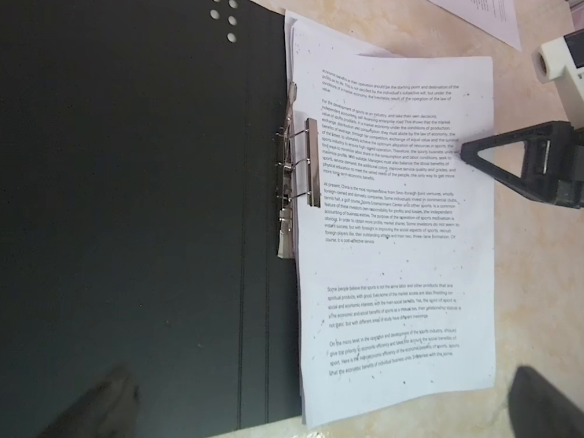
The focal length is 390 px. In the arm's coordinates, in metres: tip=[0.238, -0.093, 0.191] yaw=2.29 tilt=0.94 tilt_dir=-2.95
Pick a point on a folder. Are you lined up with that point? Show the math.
Folder: pixel (35, 102)
Where the gripper would land if lowered vertically: (146, 337)
Gap right in the image ≈ -0.076 m
Gap up in the image ≈ 0.124 m
Image right, in the arm's axes = (cos(yaw), sin(yaw)) = (cos(2.29), sin(2.29)) = (-0.659, 0.752)
Image up, in the arm's axes = (-sin(yaw), cos(yaw)) = (-0.752, -0.659)
Move = gap right * image right + gap up * image up = -0.076 * (-0.659, 0.752) + 0.124 * (-0.752, -0.659) = (-0.043, -0.139) m
Target = tip + move = (0.238, -0.093) + (-0.043, -0.139) = (0.195, -0.232) m
Distance to move = sqrt((-0.043)^2 + (-0.139)^2) = 0.145 m
Lined up (within 0.02 m)? 0.145 >= 0.02, so no
